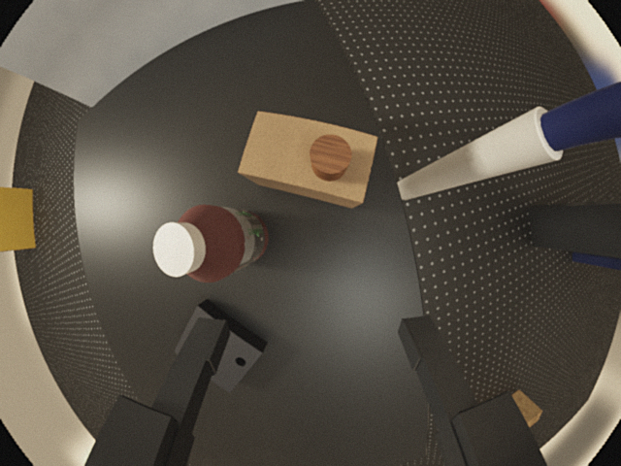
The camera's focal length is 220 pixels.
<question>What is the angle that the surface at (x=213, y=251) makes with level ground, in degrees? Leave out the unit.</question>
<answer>58</answer>
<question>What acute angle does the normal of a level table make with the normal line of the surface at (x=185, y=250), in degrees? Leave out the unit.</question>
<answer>0</answer>
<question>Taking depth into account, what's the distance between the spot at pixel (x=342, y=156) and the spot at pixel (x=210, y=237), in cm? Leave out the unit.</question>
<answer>9.5</answer>
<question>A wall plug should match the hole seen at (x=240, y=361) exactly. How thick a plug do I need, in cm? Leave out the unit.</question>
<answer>1.3</answer>
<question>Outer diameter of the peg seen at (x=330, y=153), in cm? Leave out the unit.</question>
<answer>2.6</answer>
